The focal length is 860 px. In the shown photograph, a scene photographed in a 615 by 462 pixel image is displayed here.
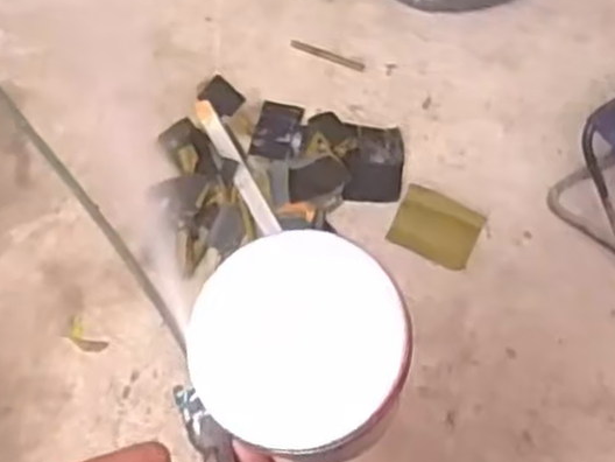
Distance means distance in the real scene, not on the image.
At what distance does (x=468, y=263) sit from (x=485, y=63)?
0.380 metres

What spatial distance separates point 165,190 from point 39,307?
0.273 m

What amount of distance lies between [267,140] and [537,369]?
579 millimetres

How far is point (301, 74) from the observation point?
153.2 centimetres

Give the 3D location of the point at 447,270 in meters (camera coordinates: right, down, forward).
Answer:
(0.231, 0.059, 1.398)

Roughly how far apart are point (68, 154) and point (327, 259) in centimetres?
127.4

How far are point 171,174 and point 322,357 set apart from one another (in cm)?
119.2

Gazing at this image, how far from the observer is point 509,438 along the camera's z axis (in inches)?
51.83

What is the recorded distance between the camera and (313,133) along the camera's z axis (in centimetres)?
147.5

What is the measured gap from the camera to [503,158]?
146.4 cm

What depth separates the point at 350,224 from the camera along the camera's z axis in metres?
1.464

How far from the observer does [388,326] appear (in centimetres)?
31.6

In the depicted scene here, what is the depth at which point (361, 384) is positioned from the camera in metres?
0.312

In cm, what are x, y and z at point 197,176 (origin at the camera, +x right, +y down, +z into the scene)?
(-18.1, -9.5, 145.7)

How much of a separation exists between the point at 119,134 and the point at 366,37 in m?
0.472

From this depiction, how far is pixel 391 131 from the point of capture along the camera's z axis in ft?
4.831

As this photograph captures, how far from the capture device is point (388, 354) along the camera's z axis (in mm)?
313

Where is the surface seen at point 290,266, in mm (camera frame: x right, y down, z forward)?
(-5, 12, 327)
